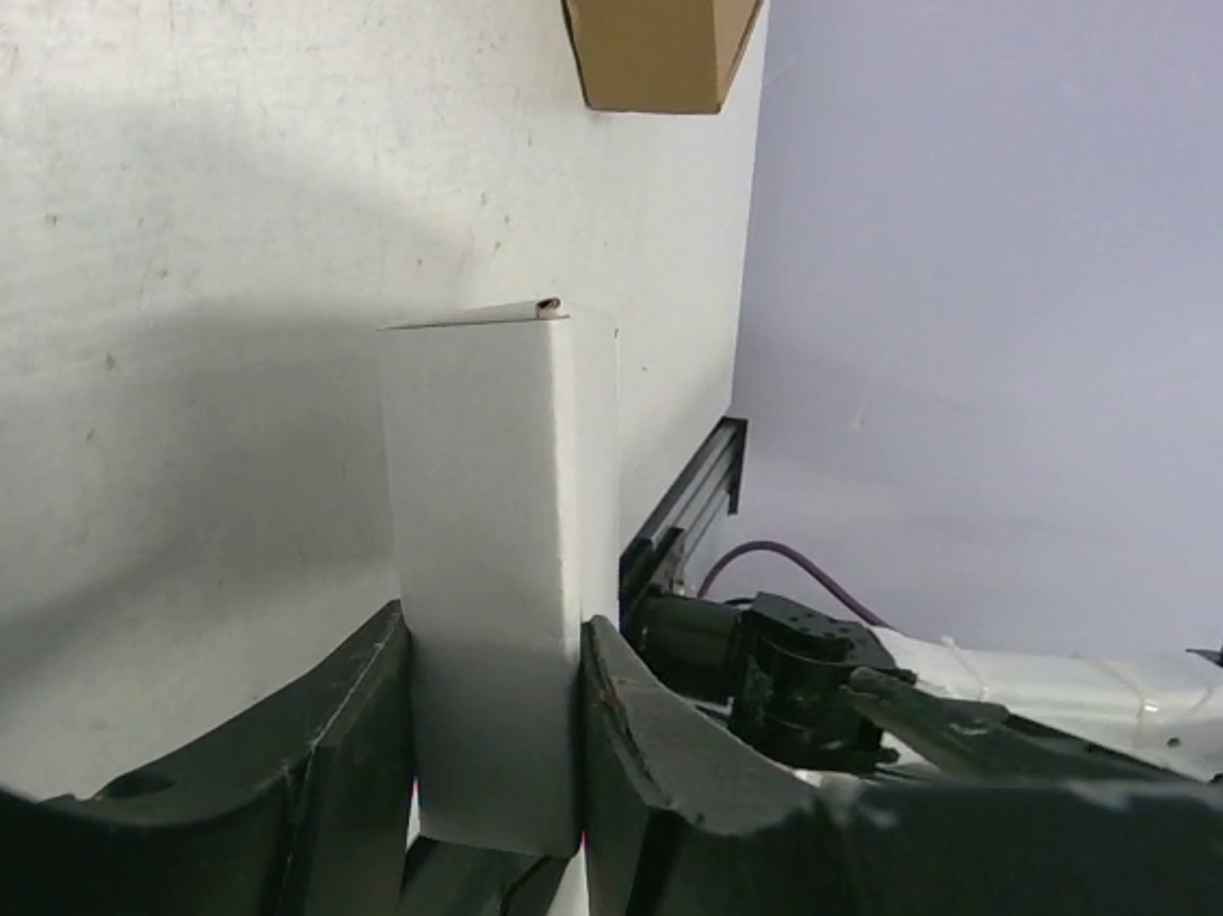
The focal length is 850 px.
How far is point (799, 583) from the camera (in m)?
0.813
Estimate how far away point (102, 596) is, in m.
0.156
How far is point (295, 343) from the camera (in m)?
0.194
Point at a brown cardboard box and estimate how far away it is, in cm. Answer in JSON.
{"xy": [652, 55], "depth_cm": 28.9}
